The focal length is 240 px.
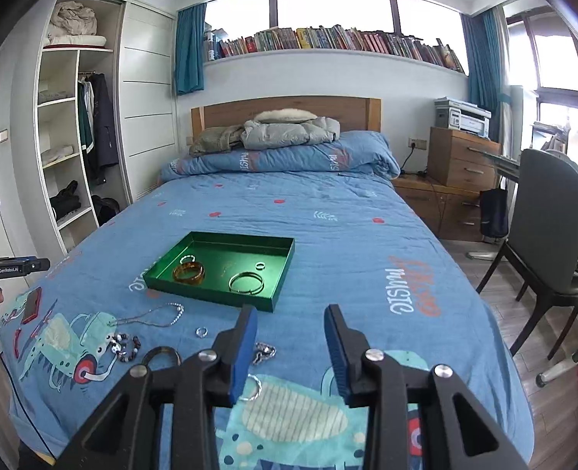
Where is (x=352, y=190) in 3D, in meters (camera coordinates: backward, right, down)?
(-1.064, 0.296, -0.208)

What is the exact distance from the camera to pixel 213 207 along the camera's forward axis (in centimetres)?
89.9

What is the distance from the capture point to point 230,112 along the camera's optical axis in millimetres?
1730

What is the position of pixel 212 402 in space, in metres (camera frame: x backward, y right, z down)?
(-0.062, -0.026, 0.056)

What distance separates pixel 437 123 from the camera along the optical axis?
4.852ft

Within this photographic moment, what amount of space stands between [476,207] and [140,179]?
2596mm

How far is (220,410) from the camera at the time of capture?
23.8 cm

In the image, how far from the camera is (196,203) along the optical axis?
3.139 ft

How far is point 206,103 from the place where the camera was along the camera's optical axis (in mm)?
1752

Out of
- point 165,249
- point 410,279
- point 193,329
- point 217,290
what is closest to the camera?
point 193,329

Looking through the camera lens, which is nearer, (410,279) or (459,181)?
(410,279)

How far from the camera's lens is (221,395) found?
0.062 metres

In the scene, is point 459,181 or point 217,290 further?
point 459,181

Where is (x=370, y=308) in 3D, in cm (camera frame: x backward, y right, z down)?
(-39.4, 14.7, 13.1)

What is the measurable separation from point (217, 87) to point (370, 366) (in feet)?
7.144

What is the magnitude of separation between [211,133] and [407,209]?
1302mm

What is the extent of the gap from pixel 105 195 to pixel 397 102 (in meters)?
2.437

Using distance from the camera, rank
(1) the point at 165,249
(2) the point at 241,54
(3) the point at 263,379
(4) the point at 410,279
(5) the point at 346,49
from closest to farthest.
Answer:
(3) the point at 263,379 < (4) the point at 410,279 < (1) the point at 165,249 < (5) the point at 346,49 < (2) the point at 241,54

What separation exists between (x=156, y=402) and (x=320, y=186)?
3.717ft

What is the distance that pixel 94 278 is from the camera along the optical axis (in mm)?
489

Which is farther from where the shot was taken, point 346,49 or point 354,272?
point 346,49

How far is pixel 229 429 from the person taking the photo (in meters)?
0.214

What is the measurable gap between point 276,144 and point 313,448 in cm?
142.0
